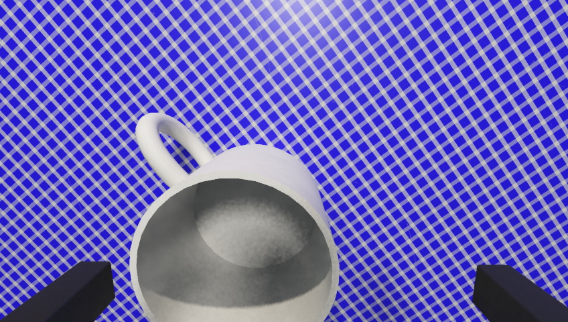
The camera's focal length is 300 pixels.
Estimate the distance from the camera to the mug at [231, 235]. In centimetres, please. Format: JSON
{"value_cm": 20.5}
Please give distance of pixel [53, 151] from the mug at [231, 235]. In centimetres, please. Format: JSON
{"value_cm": 13.4}
Can you tell how far pixel [46, 130] is from the camera, in centimetres? Format: JSON
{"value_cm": 19.9}
Could you estimate how far pixel [205, 126] is from the camera, in centimetres? Format: JSON
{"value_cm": 19.5}
How long would a straight line from pixel [256, 64] to pixel [348, 87] be, in centimetres? Format: JSON
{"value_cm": 6.0}
Does pixel [47, 31] fall at a range of less than 10 centimeters from the camera? Format: JSON
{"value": false}
distance from camera to pixel [53, 151], in centimetres? Format: JSON
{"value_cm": 20.1}
Tell me how far into the scene pixel [348, 87] sits, measured from the camera. In centimetres, please. Format: JSON
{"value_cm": 18.8}
